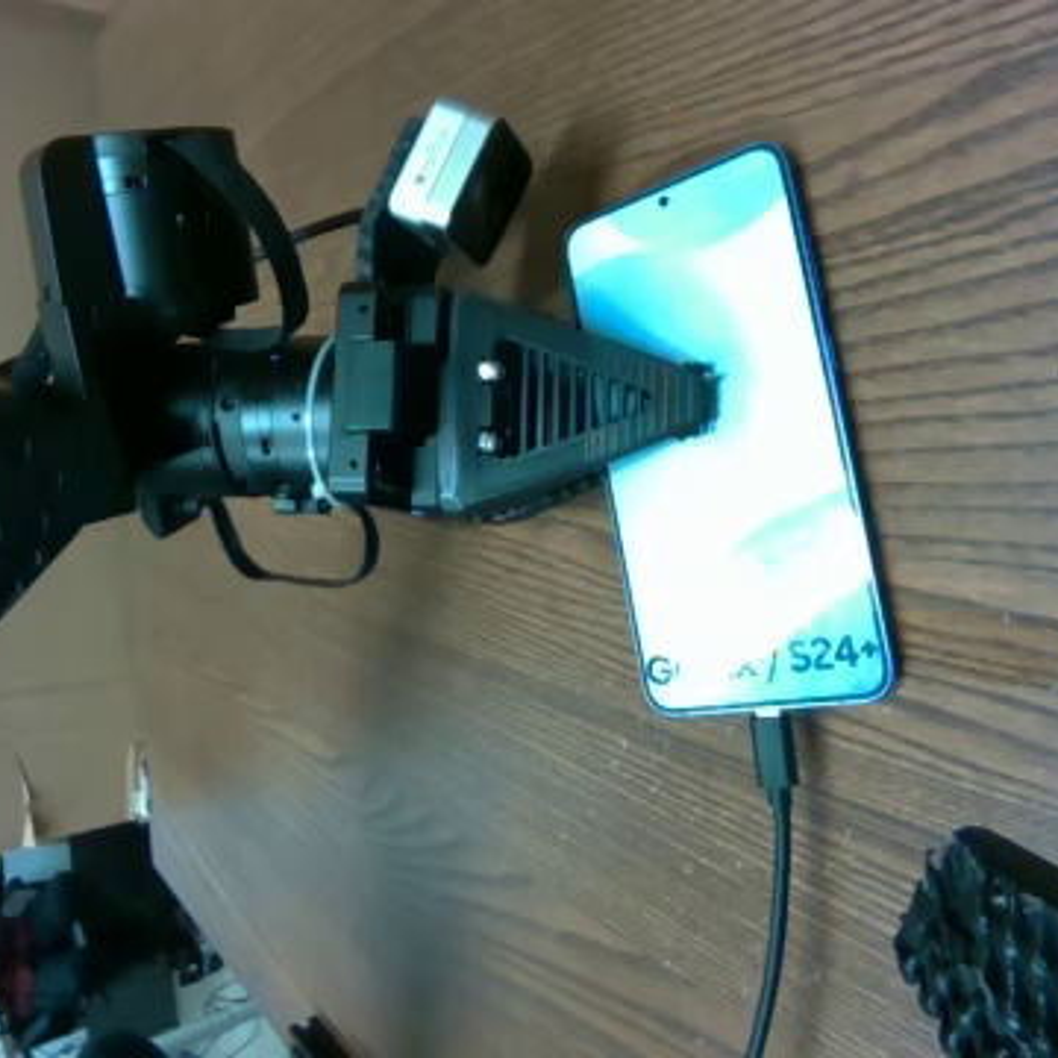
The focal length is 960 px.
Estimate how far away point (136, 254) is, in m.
0.290
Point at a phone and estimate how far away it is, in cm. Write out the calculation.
Position in the image: (739, 512)
Endpoints: (680, 177), (774, 706)
Apparent size = √((774 - 680)² + (706 - 177)²) = 537 px
Actual size ≈ 16.4 cm
Distance = focal length × actual size / apparent size = 960 × 16.4 / 537 = 29.3 cm
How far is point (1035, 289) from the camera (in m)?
0.221
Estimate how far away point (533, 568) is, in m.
0.389
